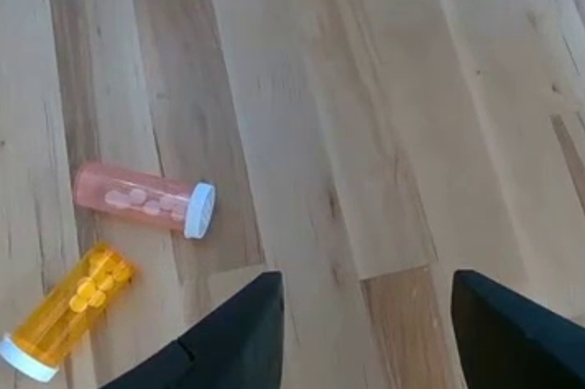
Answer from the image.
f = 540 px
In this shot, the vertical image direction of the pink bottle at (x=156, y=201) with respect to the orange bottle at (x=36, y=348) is up.
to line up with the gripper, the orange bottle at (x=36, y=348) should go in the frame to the right.
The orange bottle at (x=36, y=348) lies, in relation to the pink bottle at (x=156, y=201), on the left side of it in the image.
